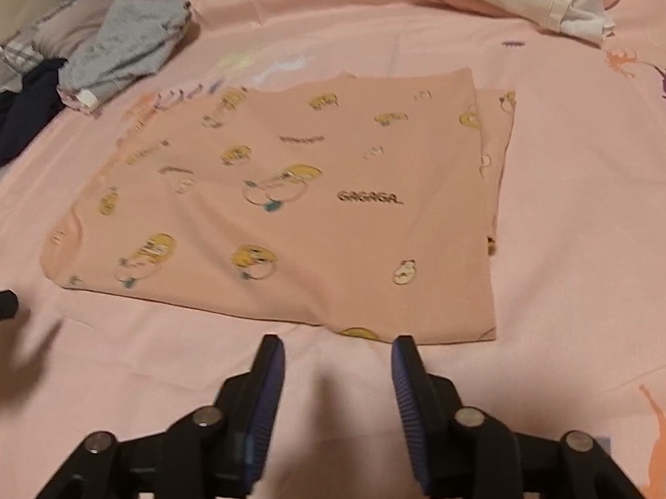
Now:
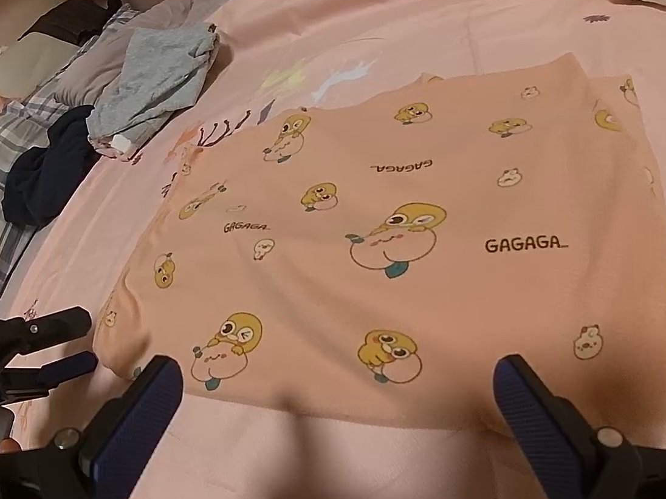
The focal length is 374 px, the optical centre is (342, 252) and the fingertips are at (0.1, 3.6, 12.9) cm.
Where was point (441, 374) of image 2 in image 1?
[287, 275]
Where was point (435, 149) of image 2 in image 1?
[330, 129]
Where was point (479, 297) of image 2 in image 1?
[325, 229]
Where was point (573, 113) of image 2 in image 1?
[449, 113]
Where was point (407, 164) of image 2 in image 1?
[304, 138]
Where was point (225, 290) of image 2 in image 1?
[152, 216]
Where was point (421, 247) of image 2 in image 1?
[294, 193]
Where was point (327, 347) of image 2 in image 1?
[214, 257]
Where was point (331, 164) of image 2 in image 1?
[250, 132]
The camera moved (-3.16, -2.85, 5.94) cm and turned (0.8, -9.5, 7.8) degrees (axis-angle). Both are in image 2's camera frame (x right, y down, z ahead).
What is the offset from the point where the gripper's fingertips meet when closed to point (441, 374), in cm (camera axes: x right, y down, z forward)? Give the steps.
Match in image 1: (287, 275)
Lens distortion: too large to triangulate
Depth by eye ≈ 13.4 cm
Right of the camera ≈ 3.8 cm
Down from the camera ≈ 4.7 cm
Offset = (right, down, depth) − fingertips = (3.8, 4.7, 13.4) − (0.1, 3.6, 12.9) = (3.7, 1.1, 0.5) cm
Between the fingers? maybe
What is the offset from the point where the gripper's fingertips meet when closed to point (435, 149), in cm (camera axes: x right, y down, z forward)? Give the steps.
Match in image 1: (330, 129)
Lens distortion: too large to triangulate
Depth by eye ≈ 20.6 cm
Right of the camera ≈ 5.4 cm
Down from the camera ≈ -6.0 cm
Offset = (right, down, depth) − fingertips = (5.4, -6.0, 20.6) − (0.1, 3.6, 12.9) = (5.3, -9.6, 7.7) cm
Between the fingers? no
